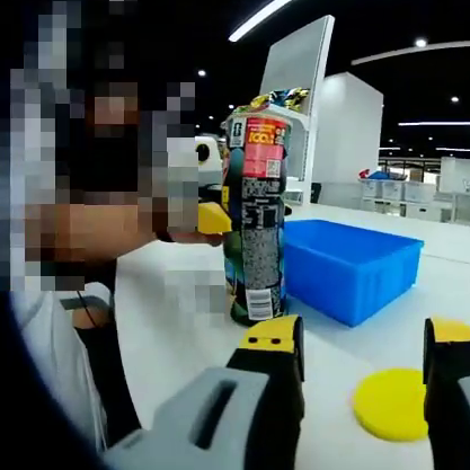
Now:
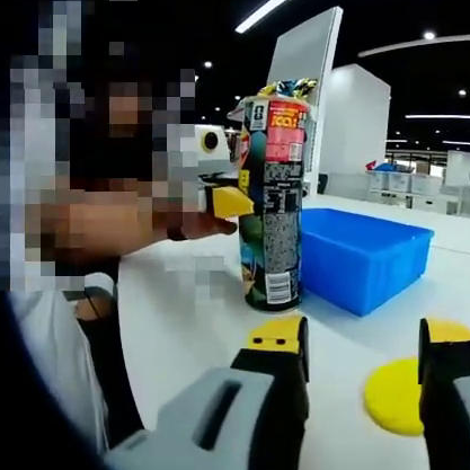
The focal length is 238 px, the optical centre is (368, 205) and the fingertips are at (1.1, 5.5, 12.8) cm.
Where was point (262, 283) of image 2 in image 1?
[243, 299]
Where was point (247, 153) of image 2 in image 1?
[227, 170]
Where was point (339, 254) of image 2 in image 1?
[328, 265]
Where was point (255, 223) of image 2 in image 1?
[235, 238]
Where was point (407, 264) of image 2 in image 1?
[397, 274]
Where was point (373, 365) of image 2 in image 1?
[364, 375]
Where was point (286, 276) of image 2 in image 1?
[267, 293]
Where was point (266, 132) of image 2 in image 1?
[244, 149]
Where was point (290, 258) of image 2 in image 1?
[270, 275]
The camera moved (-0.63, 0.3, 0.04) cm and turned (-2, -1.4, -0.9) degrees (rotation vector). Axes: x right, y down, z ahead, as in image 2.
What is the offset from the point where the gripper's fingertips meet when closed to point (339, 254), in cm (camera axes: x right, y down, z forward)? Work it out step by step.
In image 1: (328, 265)
Lens distortion: small
Corrected for the turn = (328, 265) rotated by (2, 1.4, 0.9) degrees = (333, 255)
Parallax in x = 333 − 339 = -6 px, too small to triangulate
Depth ≈ 24.6 cm
Right of the camera = (x − centre x) × depth / focal length = (339 − 368) × 24.6 / 238 = -3.0 cm
Down from the camera = (y − centre y) × depth / focal length = (254 − 205) × 24.6 / 238 = 5.1 cm
Offset = (right, down, depth) − fingertips = (-3.0, 5.1, 24.6) − (1.1, 5.5, 12.8) = (-4.1, -0.4, 11.8) cm
Would closing now pinch that exact spot? no
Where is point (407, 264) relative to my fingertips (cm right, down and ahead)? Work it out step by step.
In image 1: (397, 274)
Lens distortion: small
Corrected for the turn = (397, 274) rotated by (2, 1.4, 0.9) degrees = (402, 266)
Parallax in x = 402 − 407 = -5 px, too small to triangulate
Depth ≈ 28.0 cm
Right of the camera ≈ 4.8 cm
Down from the camera ≈ 7.2 cm
Offset = (right, down, depth) − fingertips = (4.8, 7.2, 28.0) − (1.1, 5.5, 12.8) = (3.7, 1.7, 15.2) cm
Would closing now pinch that exact spot? no
